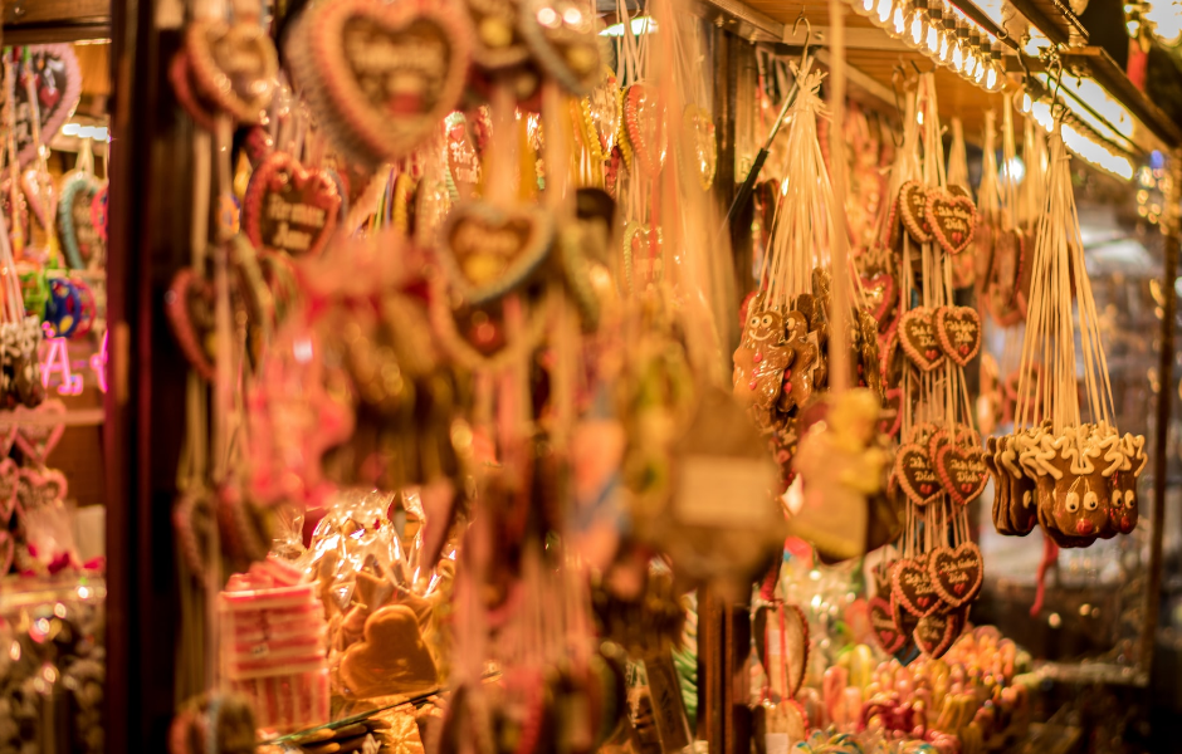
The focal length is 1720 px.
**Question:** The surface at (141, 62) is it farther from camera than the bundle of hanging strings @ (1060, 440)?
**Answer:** no

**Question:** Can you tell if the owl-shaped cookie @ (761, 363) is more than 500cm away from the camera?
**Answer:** no

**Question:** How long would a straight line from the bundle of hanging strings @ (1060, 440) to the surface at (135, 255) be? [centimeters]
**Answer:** 121.6

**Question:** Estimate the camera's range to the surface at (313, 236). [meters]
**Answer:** 1.465

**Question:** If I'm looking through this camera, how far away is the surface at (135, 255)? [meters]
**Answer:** 1.450

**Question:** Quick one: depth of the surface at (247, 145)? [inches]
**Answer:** 58.3

